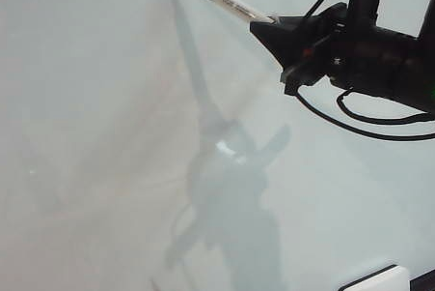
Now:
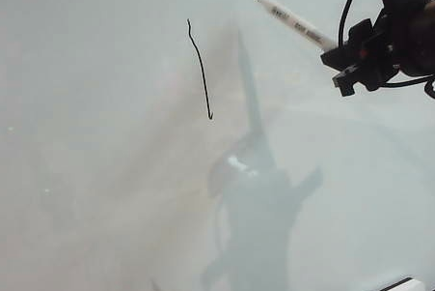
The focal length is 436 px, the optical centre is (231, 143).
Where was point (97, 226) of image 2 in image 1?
[83, 210]
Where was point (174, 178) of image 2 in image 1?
[162, 162]
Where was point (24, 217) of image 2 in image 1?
[8, 199]
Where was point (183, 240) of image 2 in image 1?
[171, 224]
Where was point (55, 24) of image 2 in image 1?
[40, 1]
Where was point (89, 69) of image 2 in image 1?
[75, 48]
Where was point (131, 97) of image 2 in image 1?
[119, 78]
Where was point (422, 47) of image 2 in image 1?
moved
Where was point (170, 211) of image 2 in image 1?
[157, 195]
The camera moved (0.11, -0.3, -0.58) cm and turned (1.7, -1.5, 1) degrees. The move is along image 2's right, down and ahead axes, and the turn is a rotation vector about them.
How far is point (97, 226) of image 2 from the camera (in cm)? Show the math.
Match in image 1: (83, 210)
Lens distortion: small
With the camera's turn undone = (83, 210) rotated by (-1.7, 1.5, -1) degrees = (96, 225)
Shift in x = 96 − 97 = -1 px, too small to triangulate
Depth by eye ≈ 52.0 cm
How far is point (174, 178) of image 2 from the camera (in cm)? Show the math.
Match in image 1: (162, 162)
Lens distortion: small
With the camera's turn undone = (162, 162) rotated by (-1.7, 1.5, -1) degrees = (174, 176)
Shift in y = 176 − 178 = -2 px, too small to triangulate
Depth by eye ≈ 54.6 cm
